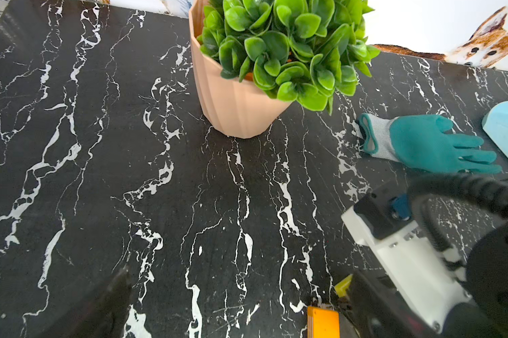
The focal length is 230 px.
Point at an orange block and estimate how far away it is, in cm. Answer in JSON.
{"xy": [322, 318], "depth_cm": 22.9}
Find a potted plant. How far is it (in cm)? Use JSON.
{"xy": [277, 24], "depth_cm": 16.2}
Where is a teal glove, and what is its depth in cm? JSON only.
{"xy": [410, 140], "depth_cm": 33.5}
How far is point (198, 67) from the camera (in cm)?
21.8
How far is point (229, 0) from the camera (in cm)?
17.0
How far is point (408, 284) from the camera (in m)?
0.155
